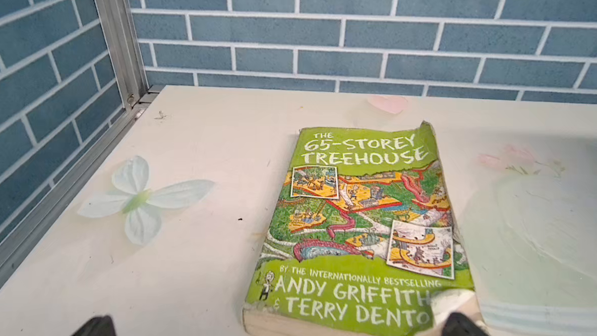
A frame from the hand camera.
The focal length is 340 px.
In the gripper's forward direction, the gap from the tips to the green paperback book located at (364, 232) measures 0.11 metres.
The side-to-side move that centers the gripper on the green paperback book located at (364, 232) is 0.06 metres right.
